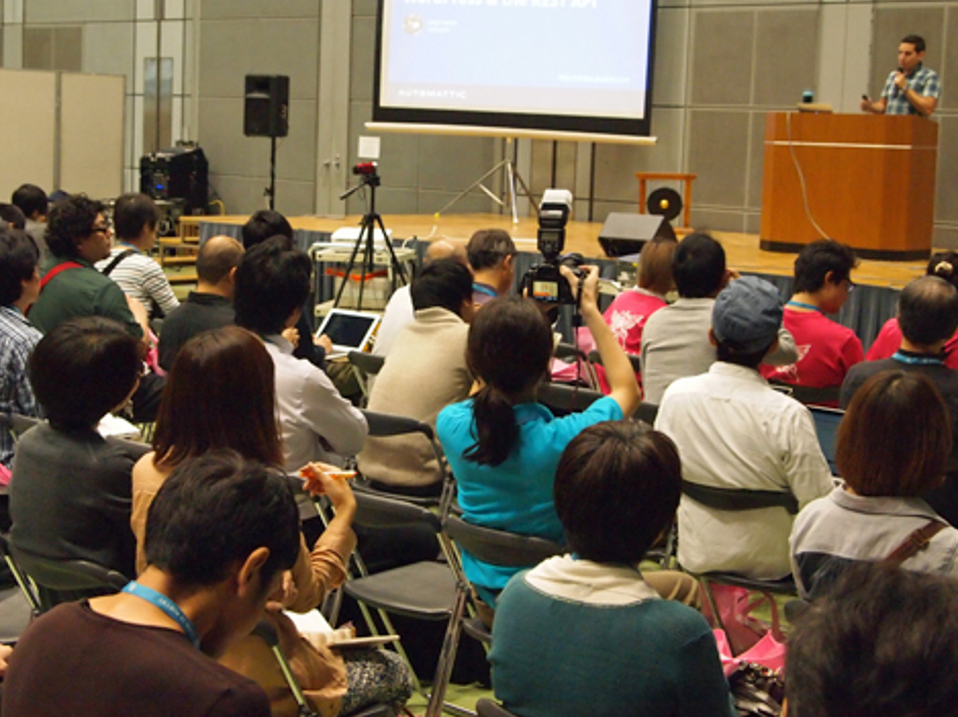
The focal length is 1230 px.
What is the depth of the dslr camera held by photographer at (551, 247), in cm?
380.5
